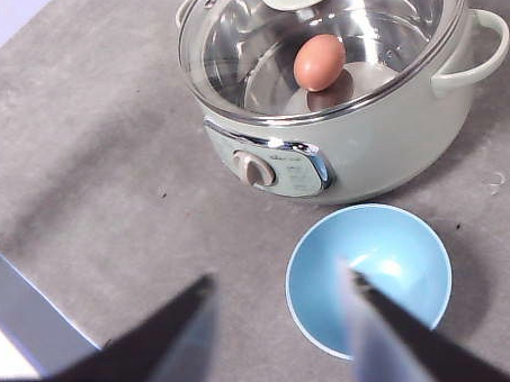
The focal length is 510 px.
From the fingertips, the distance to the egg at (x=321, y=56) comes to 13.9 in.
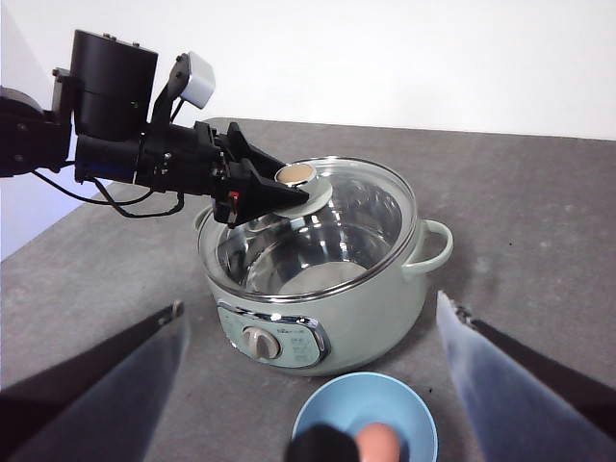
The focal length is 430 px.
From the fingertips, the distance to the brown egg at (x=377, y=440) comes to 11.2 in.
